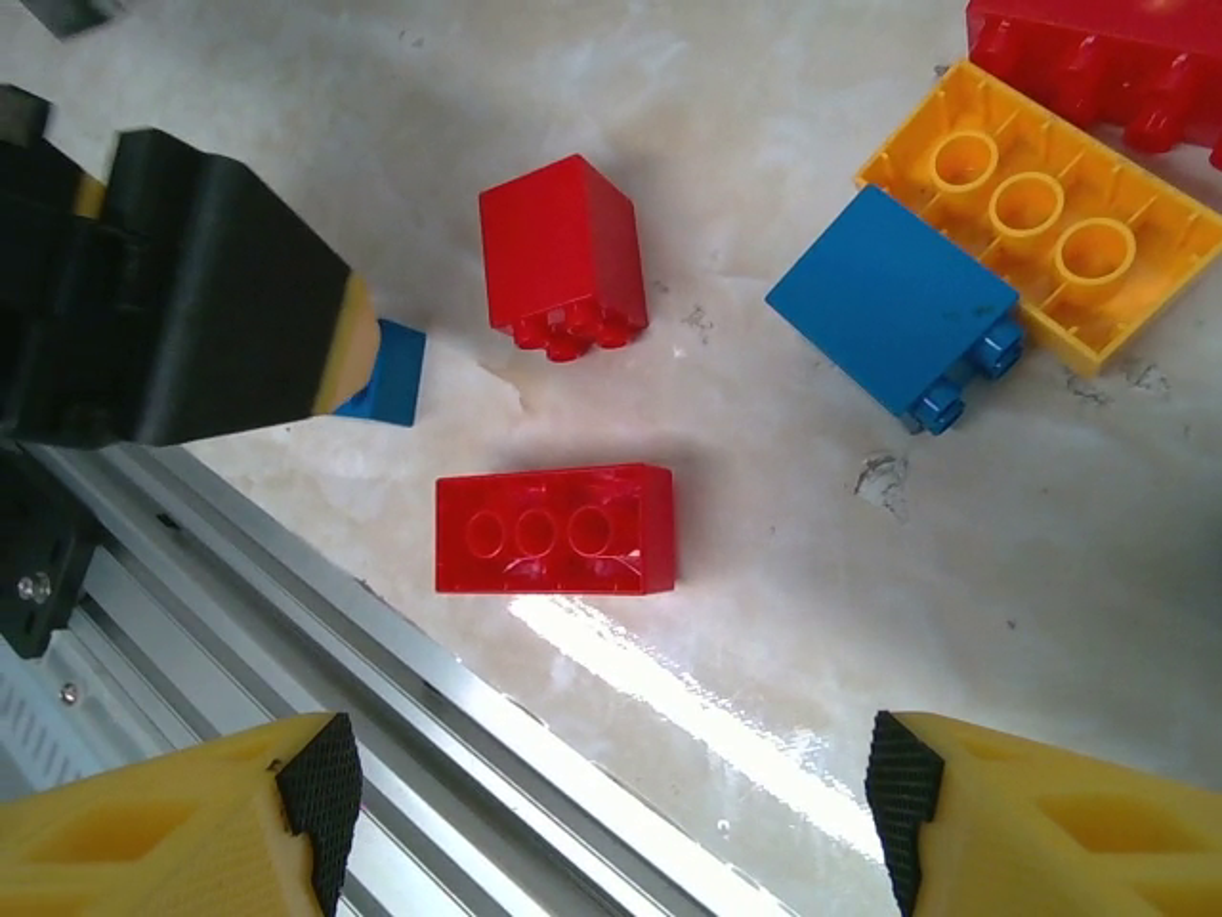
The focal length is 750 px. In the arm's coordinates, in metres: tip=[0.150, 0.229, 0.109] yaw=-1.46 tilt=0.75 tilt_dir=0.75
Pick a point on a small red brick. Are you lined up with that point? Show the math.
Small red brick: pixel (560, 255)
Spot straight below the gripper: (814, 660)
Offset right in the image ~ -0.051 m
Offset up in the image ~ 0.099 m
Image right, in the arm's axes = (cos(yaw), sin(yaw)) = (cos(-1.46), sin(-1.46)) = (0.111, -0.994)
Image up, in the arm's axes = (-sin(yaw), cos(yaw)) = (0.994, 0.111)
Move = offset right * image right + offset up * image up = -0.051 * (0.111, -0.994) + 0.099 * (0.994, 0.111) = (0.093, 0.062) m
New position = tip + move = (0.150, 0.229) + (0.093, 0.062) = (0.243, 0.291) m
Distance to move = sqrt(0.093**2 + 0.062**2) = 0.112 m
Lined up (within 0.02 m)? 0.112 >= 0.02, so no
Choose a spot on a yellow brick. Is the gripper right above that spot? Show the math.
Yellow brick: pixel (1041, 211)
Spot straight below the gripper: (814, 660)
Offset right in the image ~ 0.054 m
Offset up in the image ~ 0.094 m
Image right, in the arm's axes = (cos(yaw), sin(yaw)) = (cos(-1.46), sin(-1.46)) = (0.111, -0.994)
Image up, in the arm's axes = (-sin(yaw), cos(yaw)) = (0.994, 0.111)
Move = offset right * image right + offset up * image up = 0.054 * (0.111, -0.994) + 0.094 * (0.994, 0.111) = (0.099, -0.043) m
New position = tip + move = (0.150, 0.229) + (0.099, -0.043) = (0.249, 0.186) m
Distance to move = sqrt(0.099**2 + (-0.043)**2) = 0.108 m
Lined up (within 0.02 m)? 0.108 >= 0.02, so no
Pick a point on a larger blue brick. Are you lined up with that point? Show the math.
Larger blue brick: pixel (888, 306)
Spot straight below the gripper: (814, 660)
Offset right in the image ~ 0.025 m
Offset up in the image ~ 0.074 m
Image right, in the arm's axes = (cos(yaw), sin(yaw)) = (cos(-1.46), sin(-1.46)) = (0.111, -0.994)
Image up, in the arm's axes = (-sin(yaw), cos(yaw)) = (0.994, 0.111)
Move = offset right * image right + offset up * image up = 0.025 * (0.111, -0.994) + 0.074 * (0.994, 0.111) = (0.076, -0.017) m
New position = tip + move = (0.150, 0.229) + (0.076, -0.017) = (0.226, 0.212) m
Distance to move = sqrt(0.076**2 + (-0.017)**2) = 0.078 m
Lined up (within 0.02 m)? 0.078 >= 0.02, so no
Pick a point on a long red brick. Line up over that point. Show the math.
Long red brick: pixel (554, 532)
Spot straight below the gripper: (814, 660)
Offset right in the image ~ -0.060 m
Offset up in the image ~ 0.031 m
Image right, in the arm's axes = (cos(yaw), sin(yaw)) = (cos(-1.46), sin(-1.46)) = (0.111, -0.994)
Image up, in the arm's axes = (-sin(yaw), cos(yaw)) = (0.994, 0.111)
Move = offset right * image right + offset up * image up = -0.060 * (0.111, -0.994) + 0.031 * (0.994, 0.111) = (0.024, 0.063) m
New position = tip + move = (0.150, 0.229) + (0.024, 0.063) = (0.174, 0.292) m
Distance to move = sqrt(0.024**2 + 0.063**2) = 0.067 m
Lined up before the move (within 0.02 m)? 0.067 >= 0.02, so no
